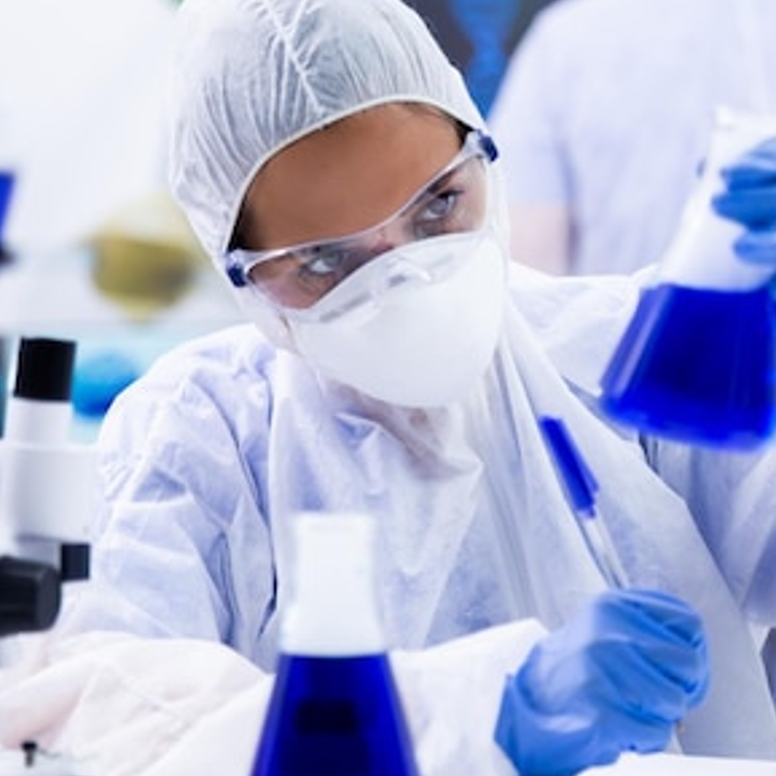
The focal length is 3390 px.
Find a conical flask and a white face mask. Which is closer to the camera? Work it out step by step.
Conical flask: at (704, 326), depth ≈ 188.9 cm
White face mask: at (412, 320), depth ≈ 214.2 cm
Comparison: 188.9 < 214.2
Closer to the camera: conical flask
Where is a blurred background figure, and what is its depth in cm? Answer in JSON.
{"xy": [729, 49], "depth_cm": 366.0}
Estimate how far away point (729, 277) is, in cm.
187.5
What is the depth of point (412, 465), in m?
2.241
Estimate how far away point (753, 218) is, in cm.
183.0
